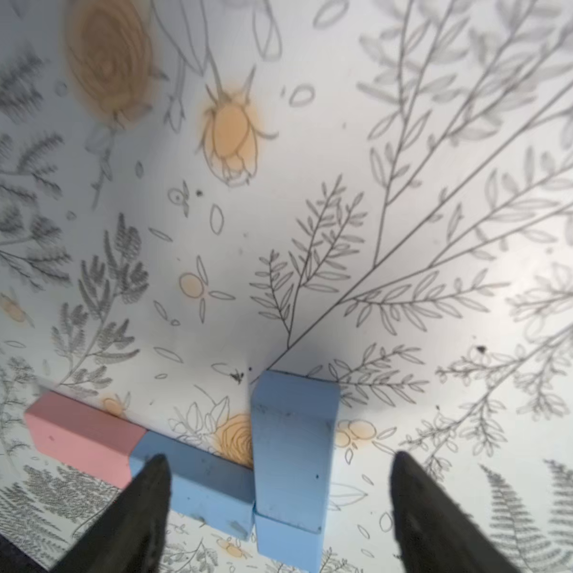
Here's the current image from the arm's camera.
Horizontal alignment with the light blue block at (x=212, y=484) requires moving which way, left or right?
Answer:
left
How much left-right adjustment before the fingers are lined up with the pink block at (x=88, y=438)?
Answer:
left: 8.7 centimetres
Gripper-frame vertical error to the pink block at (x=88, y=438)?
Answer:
down: 3.9 centimetres
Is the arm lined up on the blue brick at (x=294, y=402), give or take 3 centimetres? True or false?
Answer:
true
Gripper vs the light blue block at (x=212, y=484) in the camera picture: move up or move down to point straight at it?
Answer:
down
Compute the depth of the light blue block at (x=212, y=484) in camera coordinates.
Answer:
around 14.0 centimetres
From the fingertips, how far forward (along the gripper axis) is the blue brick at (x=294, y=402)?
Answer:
around 1.4 centimetres
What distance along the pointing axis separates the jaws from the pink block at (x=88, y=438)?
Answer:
around 4.1 centimetres
